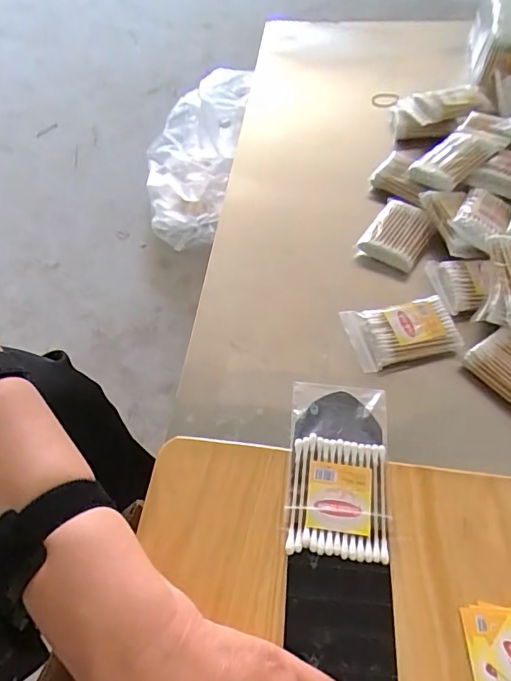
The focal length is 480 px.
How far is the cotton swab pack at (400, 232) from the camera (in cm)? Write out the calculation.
Endpoints: (414, 206), (380, 263)
Actual span ≈ 6.9 cm
Span in the image = sqrt((414 - 380)^2 + (263 - 206)^2) = 66 px
Depth = focal length * actual span / span in the image = 480 * 6.9 / 66 = 50.2 cm
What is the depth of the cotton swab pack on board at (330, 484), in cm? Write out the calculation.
Endpoints: (337, 386), (337, 557)
Actual span ≈ 11.3 cm
Span in the image = 557 - 386 = 171 px
Depth = focal length * actual span / span in the image = 480 * 11.3 / 171 = 31.7 cm
